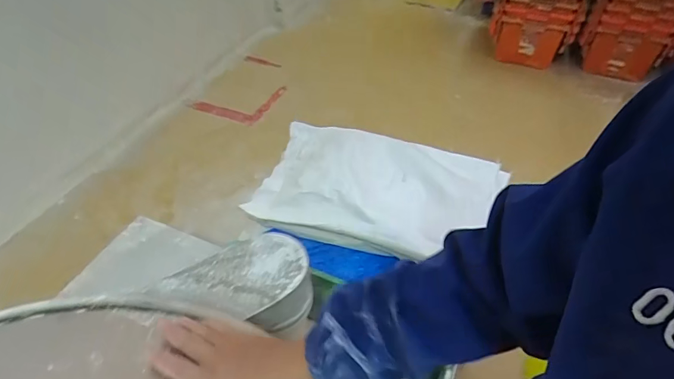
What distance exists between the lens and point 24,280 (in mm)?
1728

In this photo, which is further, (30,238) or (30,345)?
(30,238)

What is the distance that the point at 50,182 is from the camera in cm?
195.0

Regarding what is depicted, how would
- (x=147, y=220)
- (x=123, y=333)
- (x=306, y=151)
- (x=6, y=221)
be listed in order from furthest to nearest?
(x=6, y=221), (x=147, y=220), (x=306, y=151), (x=123, y=333)

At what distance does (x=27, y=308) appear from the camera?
19.80 inches

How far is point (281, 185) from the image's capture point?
1308 millimetres

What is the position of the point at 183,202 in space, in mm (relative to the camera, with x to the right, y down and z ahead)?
(-709, 59, 1928)

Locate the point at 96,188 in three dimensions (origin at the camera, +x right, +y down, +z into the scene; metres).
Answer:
(-1.155, -0.004, 2.011)

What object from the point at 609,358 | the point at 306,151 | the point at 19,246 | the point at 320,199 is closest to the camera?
the point at 609,358

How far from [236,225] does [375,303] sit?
1.62 metres

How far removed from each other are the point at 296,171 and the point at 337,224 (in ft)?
0.82

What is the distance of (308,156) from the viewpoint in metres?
1.35

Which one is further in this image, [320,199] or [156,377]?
[320,199]

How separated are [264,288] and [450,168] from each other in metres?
0.91

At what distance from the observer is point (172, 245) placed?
148.4cm

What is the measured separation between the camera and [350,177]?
4.108ft

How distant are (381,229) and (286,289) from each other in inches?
24.80

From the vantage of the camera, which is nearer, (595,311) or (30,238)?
(595,311)

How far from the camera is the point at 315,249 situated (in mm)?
1270

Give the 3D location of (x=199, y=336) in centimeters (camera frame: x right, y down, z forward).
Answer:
(-15.3, 16.3, 46.3)

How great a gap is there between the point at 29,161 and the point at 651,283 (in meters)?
2.25

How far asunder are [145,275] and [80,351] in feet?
3.45

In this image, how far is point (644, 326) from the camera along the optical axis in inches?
8.44
